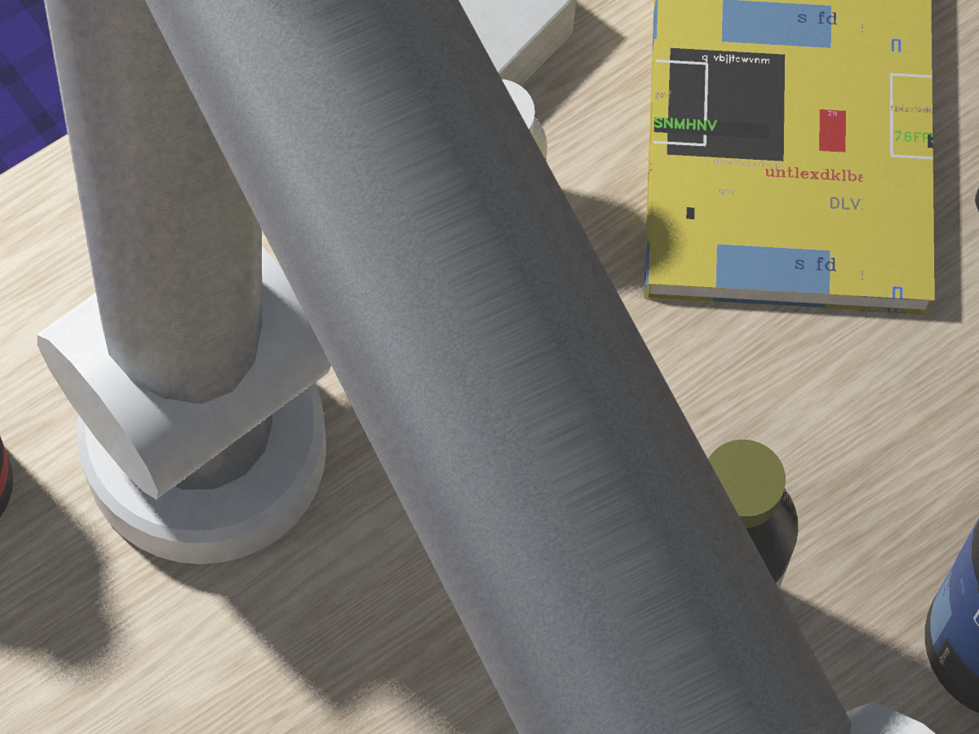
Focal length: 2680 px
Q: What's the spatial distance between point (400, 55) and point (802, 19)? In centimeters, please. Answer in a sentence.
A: It comes to 70.2cm.
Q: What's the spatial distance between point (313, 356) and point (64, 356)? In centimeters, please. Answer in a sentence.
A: It comes to 9.6cm.
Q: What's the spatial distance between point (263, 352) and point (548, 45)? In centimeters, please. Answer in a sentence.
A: It comes to 26.4cm.
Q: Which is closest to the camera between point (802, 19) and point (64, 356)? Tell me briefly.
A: Point (64, 356), by the look of it.
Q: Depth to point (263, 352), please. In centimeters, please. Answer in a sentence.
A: It's roughly 102.3cm from the lens.
